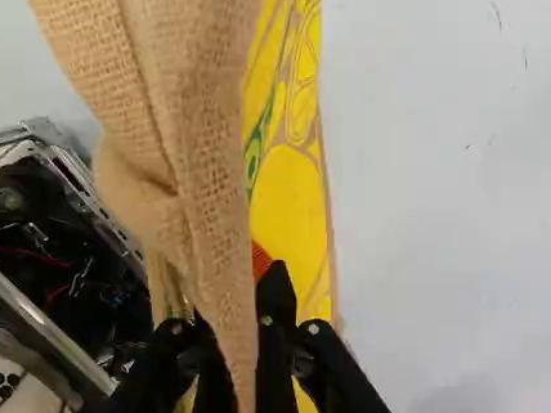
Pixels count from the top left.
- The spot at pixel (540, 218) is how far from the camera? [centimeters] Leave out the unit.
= 64.6
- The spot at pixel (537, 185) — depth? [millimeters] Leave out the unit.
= 618
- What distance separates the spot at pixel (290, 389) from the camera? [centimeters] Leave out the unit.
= 10.3
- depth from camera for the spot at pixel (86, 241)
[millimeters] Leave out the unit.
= 499
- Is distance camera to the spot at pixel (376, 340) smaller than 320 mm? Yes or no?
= no
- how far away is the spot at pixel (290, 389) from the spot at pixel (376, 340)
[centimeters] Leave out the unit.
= 74.4
